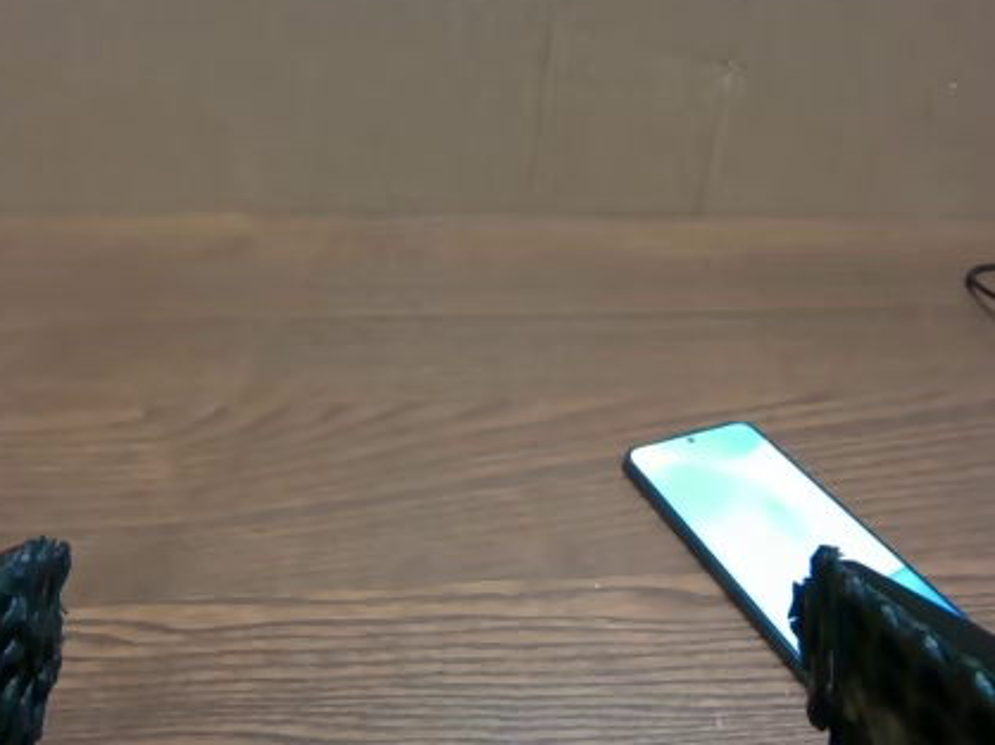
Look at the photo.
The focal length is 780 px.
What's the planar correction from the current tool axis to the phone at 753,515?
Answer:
Go 13.4 centimeters to the right and 15.2 centimeters down.
